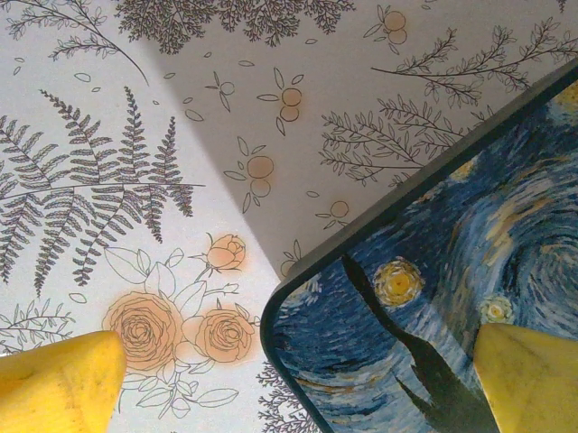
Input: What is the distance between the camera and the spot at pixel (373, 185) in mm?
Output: Looks like 168 mm.
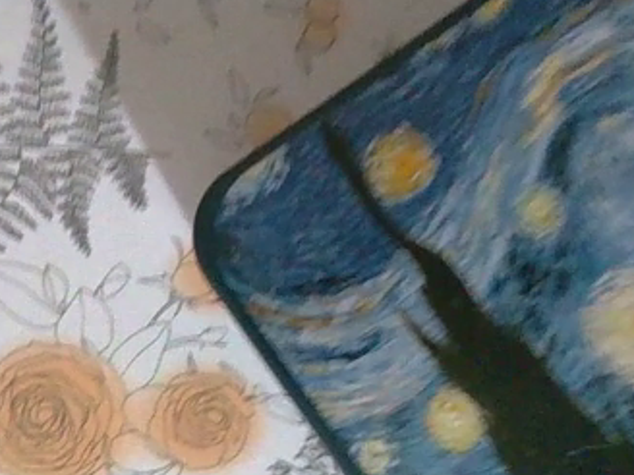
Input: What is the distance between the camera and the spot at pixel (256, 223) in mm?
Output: Looks like 135 mm.
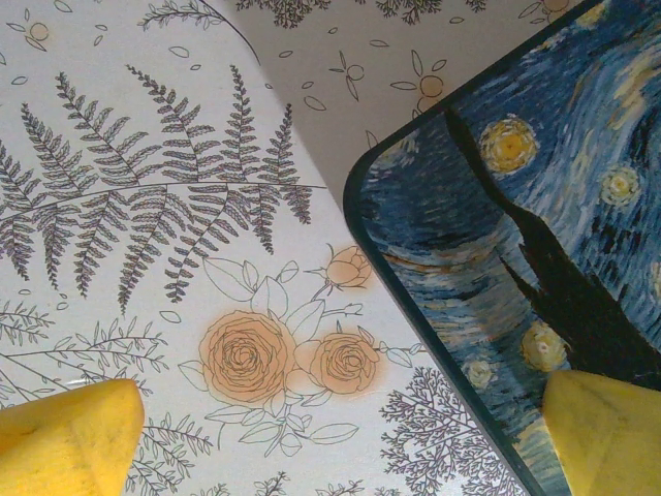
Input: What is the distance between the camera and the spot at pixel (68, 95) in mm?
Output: Looks like 166 mm.
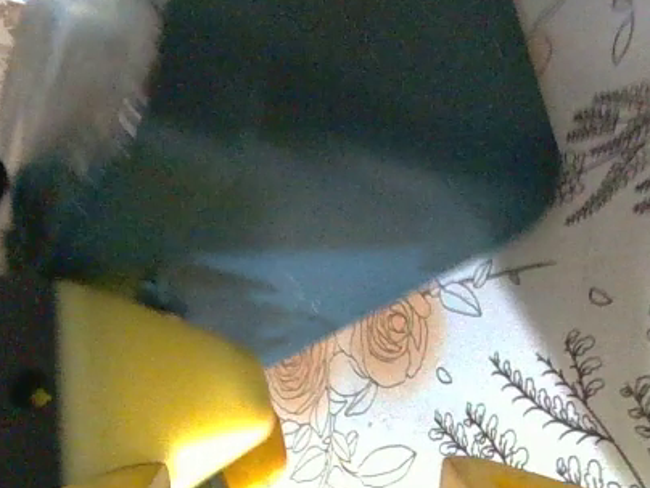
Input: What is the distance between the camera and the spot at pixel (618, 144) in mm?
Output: Looks like 106 mm.
